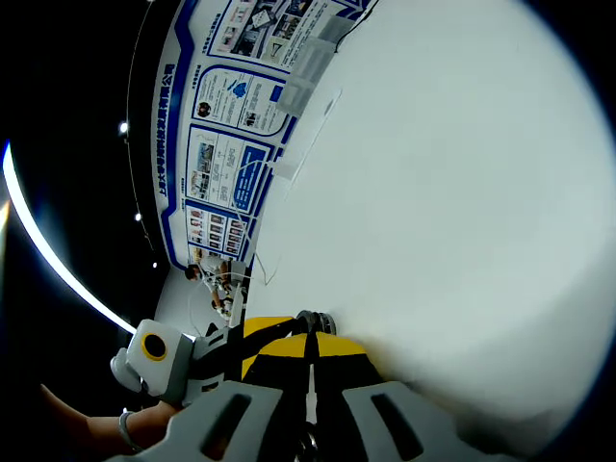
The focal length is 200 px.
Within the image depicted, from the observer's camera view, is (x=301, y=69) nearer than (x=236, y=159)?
Yes

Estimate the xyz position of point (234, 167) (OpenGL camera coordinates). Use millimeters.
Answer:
(-934, 852, -2239)

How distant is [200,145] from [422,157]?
8.311ft

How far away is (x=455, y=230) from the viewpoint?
68 millimetres

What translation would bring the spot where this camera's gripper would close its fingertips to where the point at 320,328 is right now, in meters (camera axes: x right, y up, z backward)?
(0.002, 0.000, -0.005)

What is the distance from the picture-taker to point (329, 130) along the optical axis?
296mm

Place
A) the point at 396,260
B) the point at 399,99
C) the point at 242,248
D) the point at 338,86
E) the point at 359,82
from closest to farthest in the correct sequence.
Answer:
the point at 396,260
the point at 399,99
the point at 359,82
the point at 338,86
the point at 242,248

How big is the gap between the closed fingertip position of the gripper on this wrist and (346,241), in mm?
70

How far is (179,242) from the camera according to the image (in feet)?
10.79

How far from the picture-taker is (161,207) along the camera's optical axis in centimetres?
265.2

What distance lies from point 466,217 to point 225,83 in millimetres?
2238

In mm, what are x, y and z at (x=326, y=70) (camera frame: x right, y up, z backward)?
(63, 691, -628)

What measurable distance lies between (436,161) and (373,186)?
5.6cm

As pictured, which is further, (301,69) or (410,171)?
(301,69)

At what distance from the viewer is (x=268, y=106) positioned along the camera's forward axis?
5.595ft

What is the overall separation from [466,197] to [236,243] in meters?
3.51

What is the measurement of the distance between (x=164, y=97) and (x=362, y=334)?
2.67 meters

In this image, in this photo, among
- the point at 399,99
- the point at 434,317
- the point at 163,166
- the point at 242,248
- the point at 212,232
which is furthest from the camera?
the point at 242,248

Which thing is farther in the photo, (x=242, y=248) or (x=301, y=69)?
(x=242, y=248)

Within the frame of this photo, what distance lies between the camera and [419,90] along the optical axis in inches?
4.00

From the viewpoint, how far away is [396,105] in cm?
12.9

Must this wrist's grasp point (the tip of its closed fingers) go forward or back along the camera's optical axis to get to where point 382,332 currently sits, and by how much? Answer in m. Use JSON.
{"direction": "back", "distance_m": 0.035}

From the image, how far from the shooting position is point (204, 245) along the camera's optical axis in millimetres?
3349

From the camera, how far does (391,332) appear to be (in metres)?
0.09

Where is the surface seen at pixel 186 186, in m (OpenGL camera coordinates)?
(-1.743, 0.725, -2.384)

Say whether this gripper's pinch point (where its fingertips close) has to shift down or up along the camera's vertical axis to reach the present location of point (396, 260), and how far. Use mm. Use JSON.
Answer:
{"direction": "up", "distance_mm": 50}

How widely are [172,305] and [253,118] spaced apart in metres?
3.95
